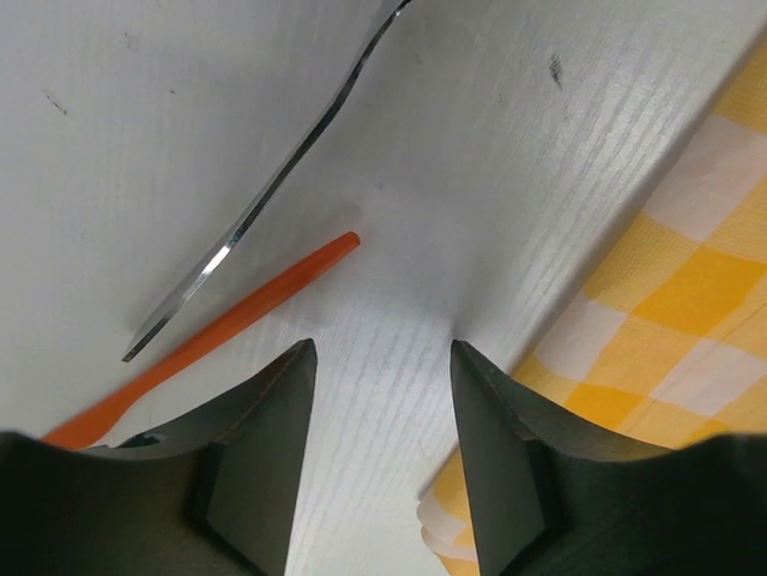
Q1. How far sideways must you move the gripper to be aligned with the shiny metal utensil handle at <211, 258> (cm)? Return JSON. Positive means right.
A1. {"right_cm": -5.2}

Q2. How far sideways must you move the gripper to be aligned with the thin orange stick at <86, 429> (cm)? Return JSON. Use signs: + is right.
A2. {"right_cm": -12.3}

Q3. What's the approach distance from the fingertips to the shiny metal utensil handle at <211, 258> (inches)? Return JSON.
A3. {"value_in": 0.7}

